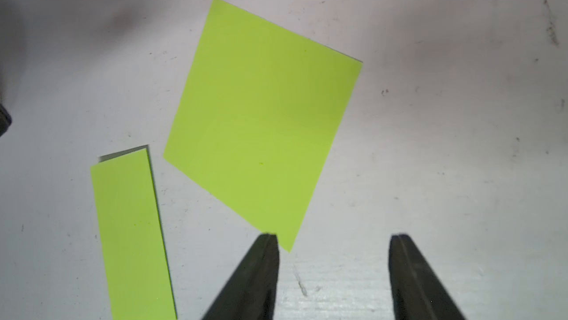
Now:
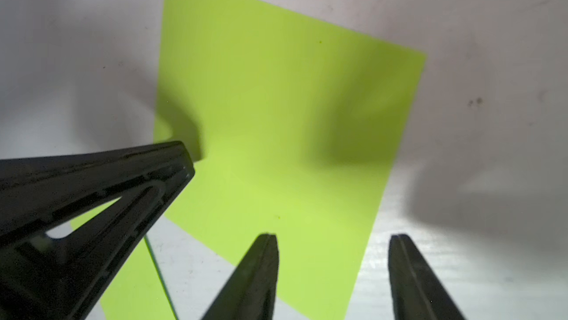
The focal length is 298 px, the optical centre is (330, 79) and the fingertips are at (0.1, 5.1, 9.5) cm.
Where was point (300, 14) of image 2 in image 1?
[295, 33]
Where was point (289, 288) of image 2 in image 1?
[256, 214]
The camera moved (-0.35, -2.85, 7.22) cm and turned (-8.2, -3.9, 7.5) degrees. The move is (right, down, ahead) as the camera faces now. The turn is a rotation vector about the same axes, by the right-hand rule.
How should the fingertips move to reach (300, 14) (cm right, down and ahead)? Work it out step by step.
Match in image 1: (295, 33)
Lens distortion: small, but non-square pixels can throw off triangulation
Depth ~ 10.9 cm
Right of the camera ~ -1.1 cm
Down from the camera ~ -2.2 cm
Offset = (right, down, depth) - fingertips = (-1.1, -2.2, 10.9) - (0.1, 5.1, 9.5) = (-1.2, -7.3, 1.4) cm
Would closing now pinch that exact spot? no
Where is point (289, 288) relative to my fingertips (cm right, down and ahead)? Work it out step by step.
Match in image 1: (256, 214)
Lens distortion: small
Without the rotation = (256, 214) rotated by (8.2, 3.9, -7.5) degrees = (295, 171)
Parallax in y = 171 - 288 = -117 px
Pixels from centre = 171 - 79 = 92 px
Depth = (focal length * move down - pixels from centre * move ahead) / parallax = (298 * (-2.85) - 92 * 7.22) / (-117) = (-849.3 - 664.24) / (-117) = -1513.54 / (-117) = 12.9 cm
Right of the camera ~ -1.8 cm
Down from the camera ~ 8.5 cm
Offset = (right, down, depth) - fingertips = (-1.8, 8.5, 12.9) - (0.1, 5.1, 9.5) = (-1.9, 3.4, 3.4) cm
Would closing now pinch that exact spot? no
